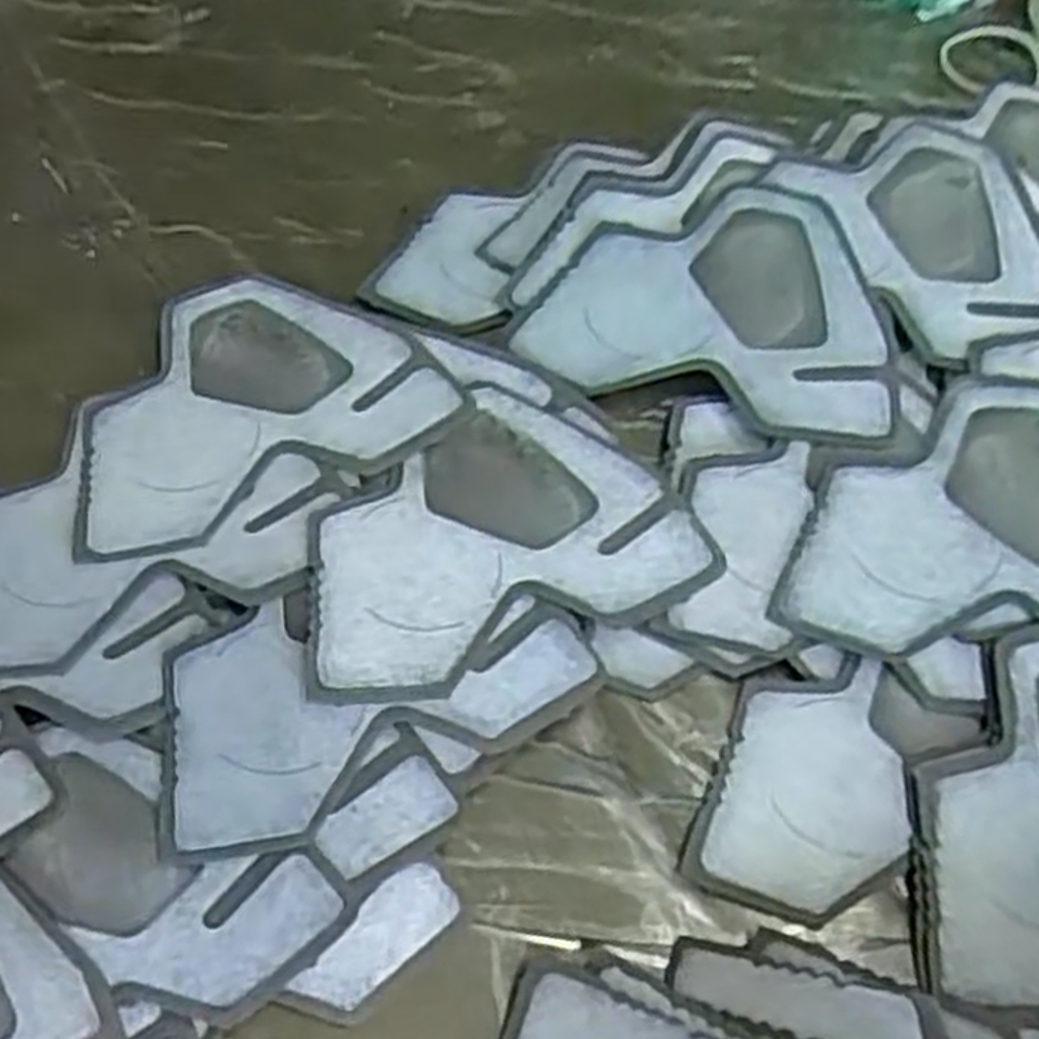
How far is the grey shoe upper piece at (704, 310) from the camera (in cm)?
37.9
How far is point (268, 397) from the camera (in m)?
0.360
